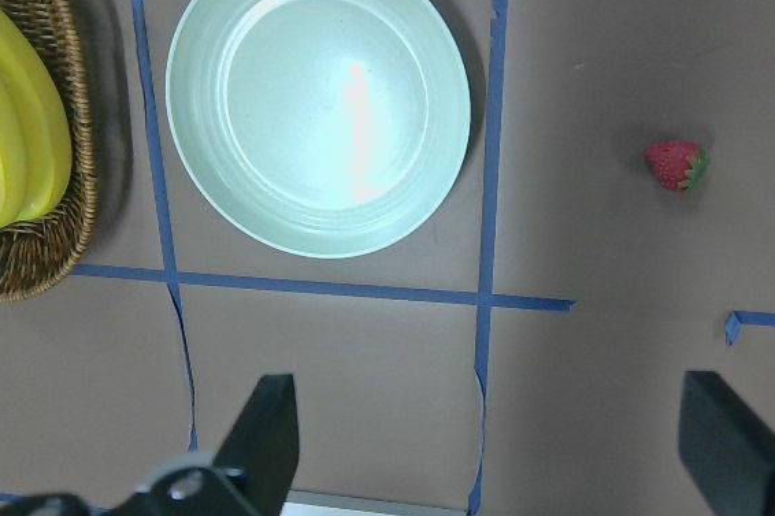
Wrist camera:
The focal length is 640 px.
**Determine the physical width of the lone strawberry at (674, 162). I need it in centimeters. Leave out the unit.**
3.1

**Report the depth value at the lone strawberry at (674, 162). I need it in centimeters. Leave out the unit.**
38.0

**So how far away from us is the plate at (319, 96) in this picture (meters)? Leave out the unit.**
0.414

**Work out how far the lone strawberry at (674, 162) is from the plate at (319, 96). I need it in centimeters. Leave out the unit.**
22.4

